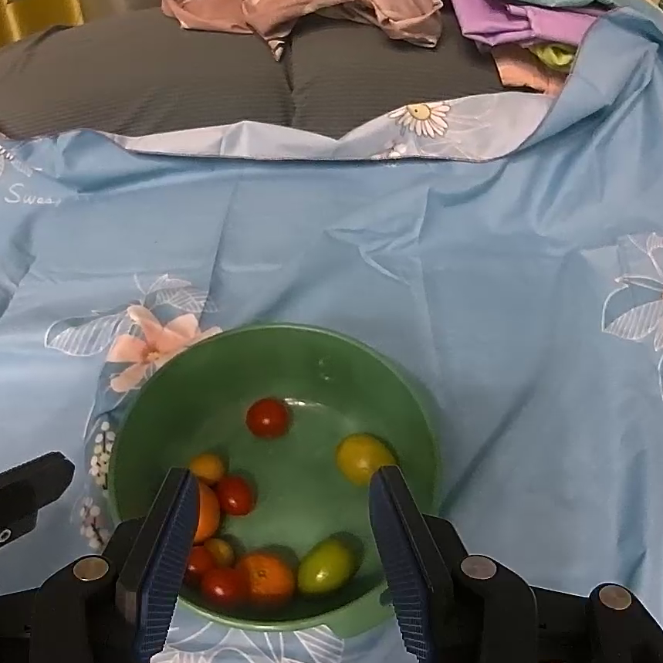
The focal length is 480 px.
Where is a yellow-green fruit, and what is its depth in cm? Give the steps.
Location: (360, 452)
Opposite edges: (341, 472), (381, 442)
Apparent span = sqrt((381 - 341)^2 + (472 - 442)^2) = 50 px
True span: about 3.6 cm
Distance from the camera = focal length * true span / apparent span = 480 * 3.6 / 50 = 34.6 cm
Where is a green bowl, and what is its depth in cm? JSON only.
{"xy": [339, 389], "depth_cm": 35.0}
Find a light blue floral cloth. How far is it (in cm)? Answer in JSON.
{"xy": [562, 282], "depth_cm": 46.2}
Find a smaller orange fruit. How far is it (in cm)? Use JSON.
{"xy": [211, 462], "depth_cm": 33.8}
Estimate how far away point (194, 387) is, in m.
0.35
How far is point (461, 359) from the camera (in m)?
0.41
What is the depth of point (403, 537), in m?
0.09
